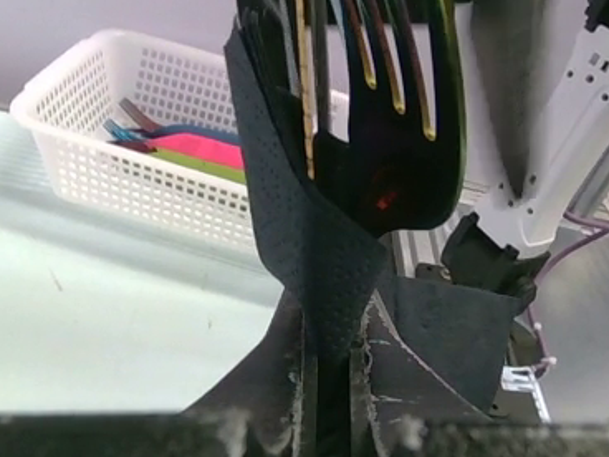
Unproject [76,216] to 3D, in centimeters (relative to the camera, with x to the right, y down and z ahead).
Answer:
(-23.5, -1.3, 68.5)

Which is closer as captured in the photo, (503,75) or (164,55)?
(503,75)

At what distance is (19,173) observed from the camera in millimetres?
716

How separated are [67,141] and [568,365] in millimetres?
568

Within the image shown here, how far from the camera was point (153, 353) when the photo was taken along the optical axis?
1.856 feet

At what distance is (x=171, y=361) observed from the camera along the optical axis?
0.564m

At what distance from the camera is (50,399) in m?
0.509

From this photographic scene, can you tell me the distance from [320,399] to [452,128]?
0.044m

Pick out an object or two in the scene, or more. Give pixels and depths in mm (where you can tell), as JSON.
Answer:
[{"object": "white basket", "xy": [139, 136], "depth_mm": 812}, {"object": "fork", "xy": [371, 20]}]

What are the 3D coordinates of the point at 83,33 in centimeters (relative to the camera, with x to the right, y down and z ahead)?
(-27.7, -24.5, 82.6)

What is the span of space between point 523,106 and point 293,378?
0.253 ft

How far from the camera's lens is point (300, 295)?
0.348 feet

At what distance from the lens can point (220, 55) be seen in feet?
2.758

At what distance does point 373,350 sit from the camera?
104 mm

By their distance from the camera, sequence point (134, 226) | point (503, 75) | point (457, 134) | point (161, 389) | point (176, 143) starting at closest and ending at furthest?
1. point (457, 134)
2. point (503, 75)
3. point (161, 389)
4. point (134, 226)
5. point (176, 143)

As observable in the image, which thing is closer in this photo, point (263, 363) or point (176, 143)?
point (263, 363)

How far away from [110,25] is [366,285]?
0.803 m

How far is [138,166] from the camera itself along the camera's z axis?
63.6cm
